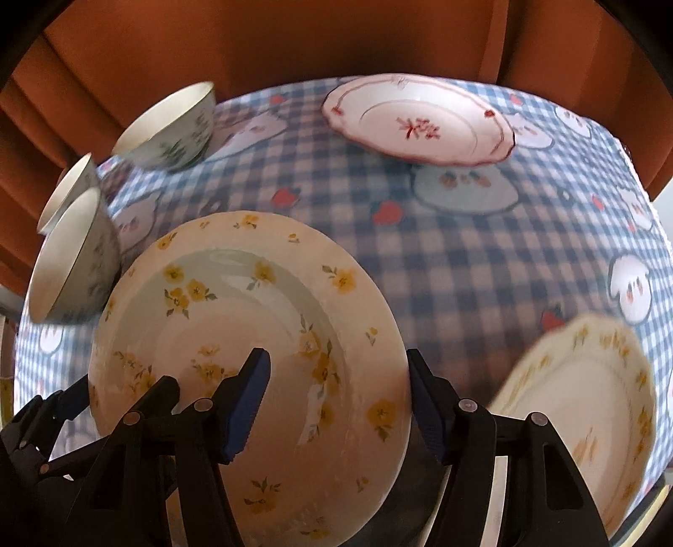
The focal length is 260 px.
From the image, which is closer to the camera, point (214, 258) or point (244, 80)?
point (214, 258)

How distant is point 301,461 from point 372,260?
123 millimetres

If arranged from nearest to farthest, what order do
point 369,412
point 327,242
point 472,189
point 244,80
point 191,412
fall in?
point 191,412 < point 369,412 < point 327,242 < point 472,189 < point 244,80

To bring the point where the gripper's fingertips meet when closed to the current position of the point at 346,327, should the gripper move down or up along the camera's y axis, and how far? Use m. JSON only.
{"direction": "up", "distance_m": 0.020}

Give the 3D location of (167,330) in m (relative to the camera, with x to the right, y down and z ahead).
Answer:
(-0.110, 0.027, 0.143)

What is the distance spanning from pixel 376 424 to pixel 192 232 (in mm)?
143

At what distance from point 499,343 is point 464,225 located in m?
0.09

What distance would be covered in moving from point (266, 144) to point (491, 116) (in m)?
0.23

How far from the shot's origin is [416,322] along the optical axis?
0.14 metres

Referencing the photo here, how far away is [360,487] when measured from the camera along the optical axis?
7.8 cm

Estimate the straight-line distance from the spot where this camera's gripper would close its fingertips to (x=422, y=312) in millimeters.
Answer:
57

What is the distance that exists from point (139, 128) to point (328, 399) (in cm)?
33.8

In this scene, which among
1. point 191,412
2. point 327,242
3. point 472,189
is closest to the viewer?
point 191,412

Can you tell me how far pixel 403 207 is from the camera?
0.574 feet

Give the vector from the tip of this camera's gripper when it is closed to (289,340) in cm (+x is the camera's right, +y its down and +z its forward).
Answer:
(-2.5, -0.9, 0.5)

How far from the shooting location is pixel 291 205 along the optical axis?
0.609ft

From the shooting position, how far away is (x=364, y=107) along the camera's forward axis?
0.706 ft

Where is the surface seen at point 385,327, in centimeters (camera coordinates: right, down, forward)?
(2.2, 1.7, 10.6)

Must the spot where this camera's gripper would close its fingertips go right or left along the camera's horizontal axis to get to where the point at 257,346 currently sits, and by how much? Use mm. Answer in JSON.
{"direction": "left", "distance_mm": 44}

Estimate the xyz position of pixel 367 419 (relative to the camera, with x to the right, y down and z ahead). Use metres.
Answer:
(0.013, 0.051, 0.091)

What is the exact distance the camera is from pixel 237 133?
0.24 metres

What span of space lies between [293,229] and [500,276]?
0.443ft

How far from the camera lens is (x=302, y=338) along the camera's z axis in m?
0.13

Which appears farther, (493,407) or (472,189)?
(472,189)

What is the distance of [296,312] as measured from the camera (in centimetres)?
13.2

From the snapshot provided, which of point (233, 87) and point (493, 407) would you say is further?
point (233, 87)

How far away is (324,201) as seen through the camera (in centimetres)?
18.4
